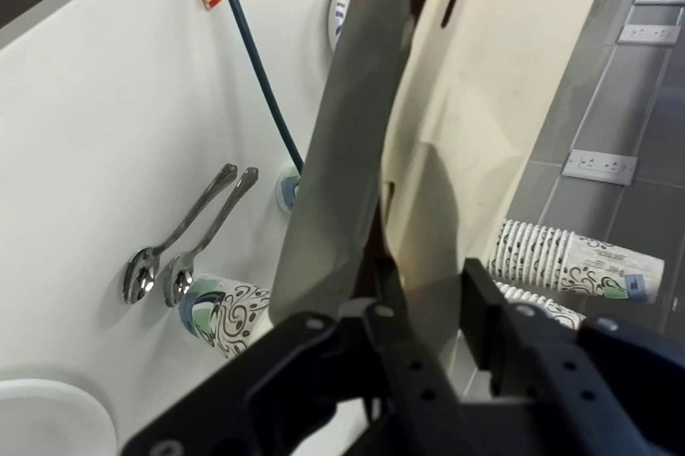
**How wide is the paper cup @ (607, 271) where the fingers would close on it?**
approximately 6.9cm

